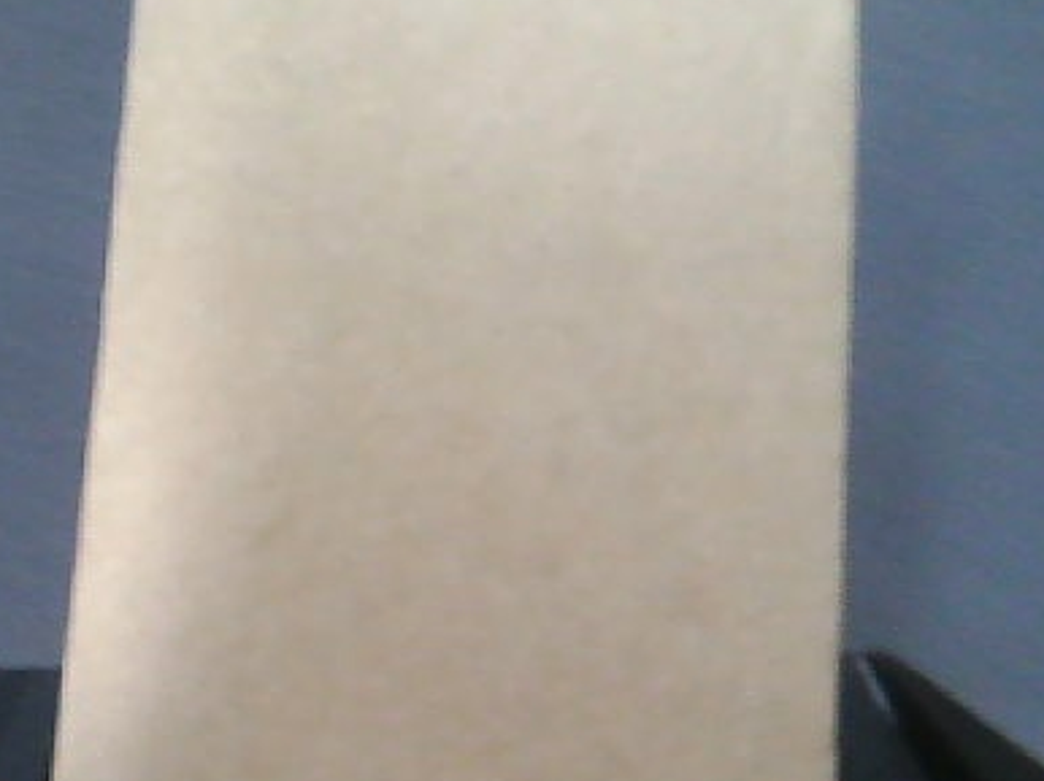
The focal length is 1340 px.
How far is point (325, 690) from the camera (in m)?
0.083
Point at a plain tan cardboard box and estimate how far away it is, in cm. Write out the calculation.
Position in the image: (444, 755)
Endpoints: (95, 421), (838, 444)
Size in pixels = sqrt((838 - 95)^2 + (444 - 421)^2) = 743 px
True size ≈ 4.7 cm
Depth = focal length * true size / size in pixels = 1340 * 4.7 / 743 = 8.5 cm
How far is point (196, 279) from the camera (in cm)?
8.6
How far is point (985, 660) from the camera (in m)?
0.304
